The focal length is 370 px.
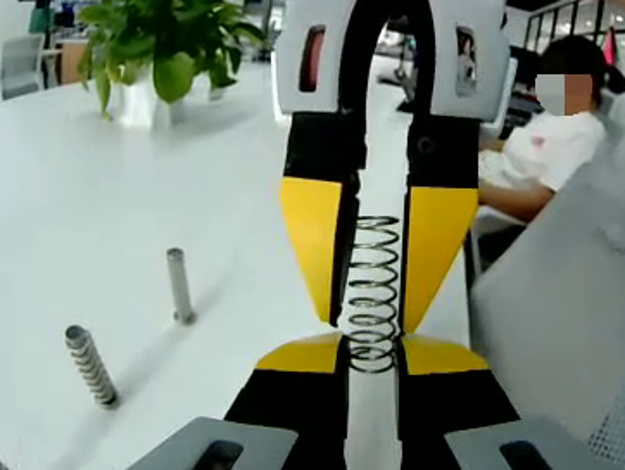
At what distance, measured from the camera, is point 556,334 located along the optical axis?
19.8 cm

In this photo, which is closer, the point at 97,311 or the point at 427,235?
the point at 427,235

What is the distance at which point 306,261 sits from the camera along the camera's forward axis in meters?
0.116

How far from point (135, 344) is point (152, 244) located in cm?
12.3

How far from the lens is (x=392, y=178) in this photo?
21.04 inches

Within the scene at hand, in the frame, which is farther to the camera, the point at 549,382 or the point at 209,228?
the point at 209,228

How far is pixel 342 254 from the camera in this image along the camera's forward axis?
114 millimetres

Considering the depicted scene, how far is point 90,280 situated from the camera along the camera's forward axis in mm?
263

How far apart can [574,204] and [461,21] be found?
0.207 metres

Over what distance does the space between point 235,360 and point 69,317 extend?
0.131 meters

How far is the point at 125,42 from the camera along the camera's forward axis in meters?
0.487

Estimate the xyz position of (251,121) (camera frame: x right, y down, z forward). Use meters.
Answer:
(-0.132, -0.232, 0.734)

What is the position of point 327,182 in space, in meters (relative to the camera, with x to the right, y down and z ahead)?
(0.004, -0.016, 0.110)

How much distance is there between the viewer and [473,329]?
278mm

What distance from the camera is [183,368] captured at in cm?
21.3

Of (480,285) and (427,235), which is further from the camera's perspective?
(480,285)

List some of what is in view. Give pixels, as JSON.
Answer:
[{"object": "spring", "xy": [373, 275]}]

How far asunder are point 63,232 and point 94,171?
0.515ft
